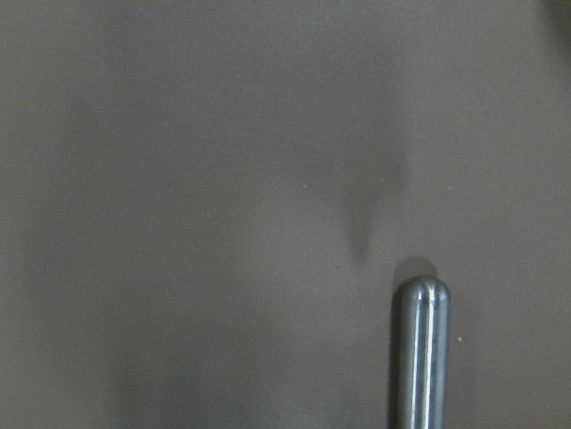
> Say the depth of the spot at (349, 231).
21.6 centimeters
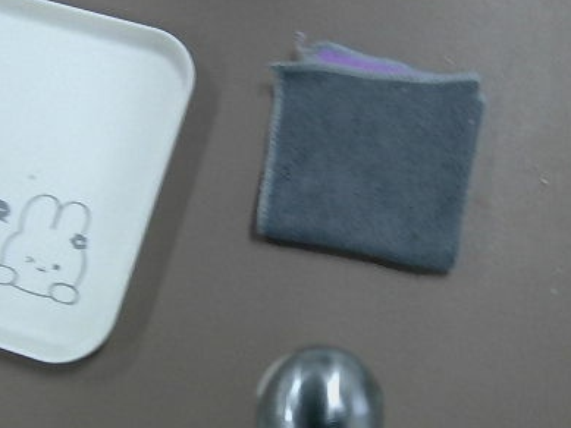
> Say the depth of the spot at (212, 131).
43.4 centimeters
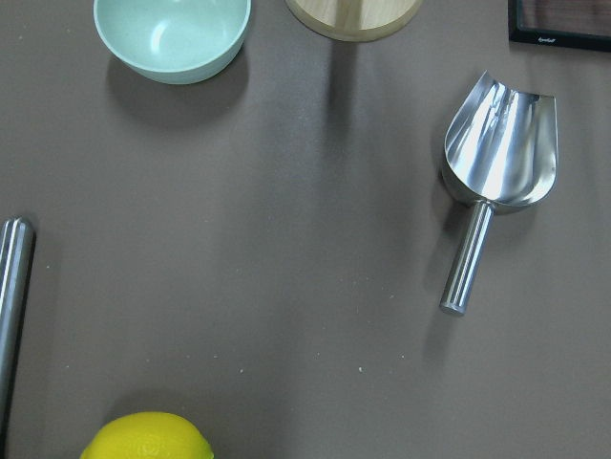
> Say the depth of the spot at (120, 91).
41.9 centimeters
